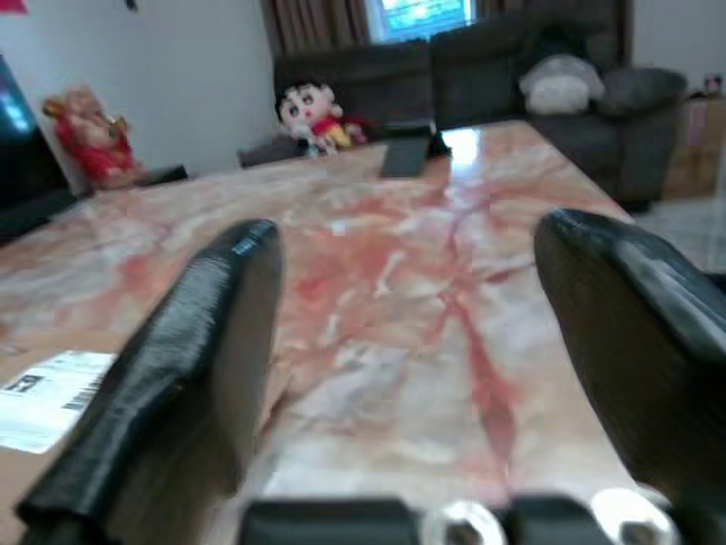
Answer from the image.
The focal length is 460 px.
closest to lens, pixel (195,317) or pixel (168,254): pixel (195,317)
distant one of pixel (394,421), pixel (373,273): pixel (373,273)
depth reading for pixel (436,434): 23.1 cm
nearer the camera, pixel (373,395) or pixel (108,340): pixel (373,395)
